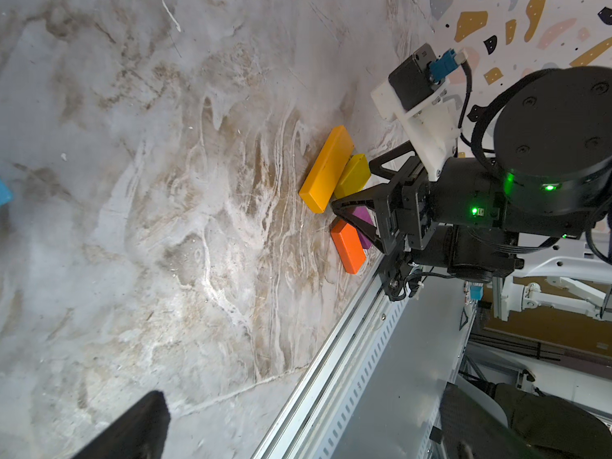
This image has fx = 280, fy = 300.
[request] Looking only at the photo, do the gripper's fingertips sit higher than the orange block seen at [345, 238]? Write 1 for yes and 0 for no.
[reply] 0
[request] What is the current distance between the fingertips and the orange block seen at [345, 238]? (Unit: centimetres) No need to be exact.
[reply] 23 cm
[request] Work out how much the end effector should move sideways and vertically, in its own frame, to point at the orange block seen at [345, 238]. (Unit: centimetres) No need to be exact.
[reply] 5 cm right; 5 cm down
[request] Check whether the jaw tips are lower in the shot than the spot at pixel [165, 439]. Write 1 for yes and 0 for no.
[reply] 0
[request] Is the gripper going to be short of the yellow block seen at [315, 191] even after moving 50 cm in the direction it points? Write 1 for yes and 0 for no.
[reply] 0
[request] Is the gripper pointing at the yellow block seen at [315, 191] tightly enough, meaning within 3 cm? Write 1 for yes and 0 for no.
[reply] 1
